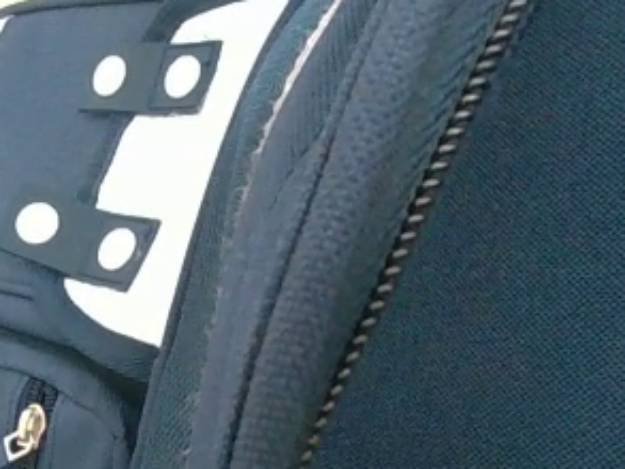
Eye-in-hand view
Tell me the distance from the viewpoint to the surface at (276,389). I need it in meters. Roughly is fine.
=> Roughly 0.06 m from the viewpoint.
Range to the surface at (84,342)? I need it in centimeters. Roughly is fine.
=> Close to 24 cm.
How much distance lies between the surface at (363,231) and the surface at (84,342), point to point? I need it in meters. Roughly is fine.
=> My estimate is 0.19 m.
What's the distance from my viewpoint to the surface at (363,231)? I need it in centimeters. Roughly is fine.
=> 7 cm or so.
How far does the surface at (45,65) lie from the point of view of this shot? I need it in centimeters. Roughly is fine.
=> 29 cm or so.
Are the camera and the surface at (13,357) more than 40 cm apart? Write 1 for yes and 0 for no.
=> 0
